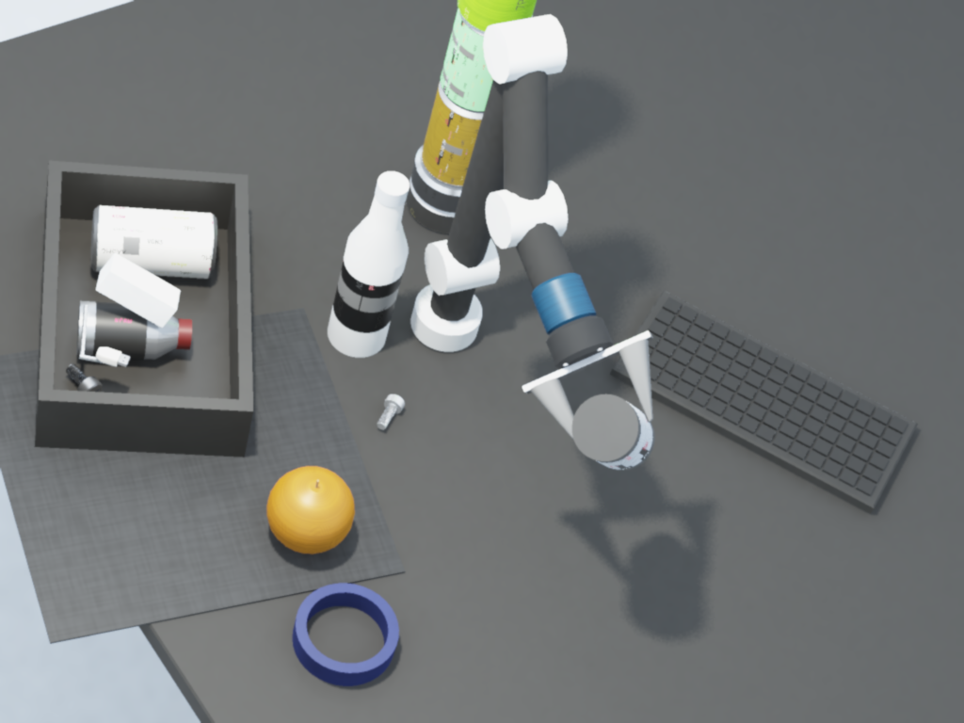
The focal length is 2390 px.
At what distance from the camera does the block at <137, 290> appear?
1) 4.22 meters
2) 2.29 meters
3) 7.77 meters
2

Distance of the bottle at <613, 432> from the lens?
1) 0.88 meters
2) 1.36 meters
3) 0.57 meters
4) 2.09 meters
4

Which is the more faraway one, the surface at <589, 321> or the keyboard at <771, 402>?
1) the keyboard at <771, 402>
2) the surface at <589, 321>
1

